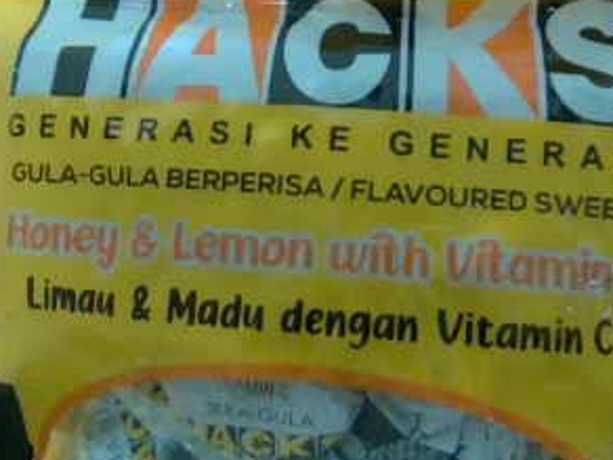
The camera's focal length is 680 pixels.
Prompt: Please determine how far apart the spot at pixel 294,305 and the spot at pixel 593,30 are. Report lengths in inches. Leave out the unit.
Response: 2.1

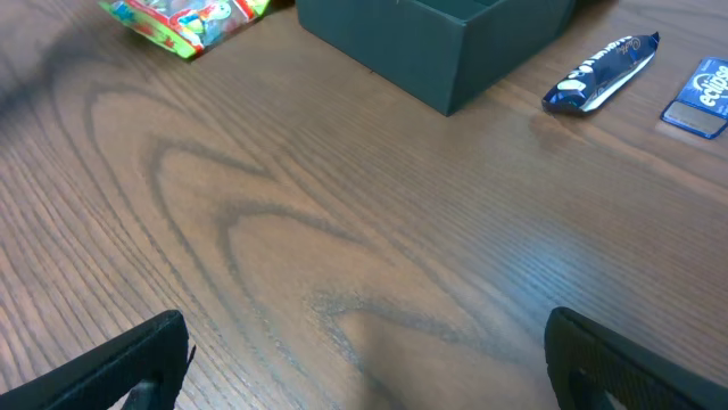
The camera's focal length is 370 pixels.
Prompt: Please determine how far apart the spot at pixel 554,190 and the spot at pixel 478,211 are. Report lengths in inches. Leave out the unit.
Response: 2.3

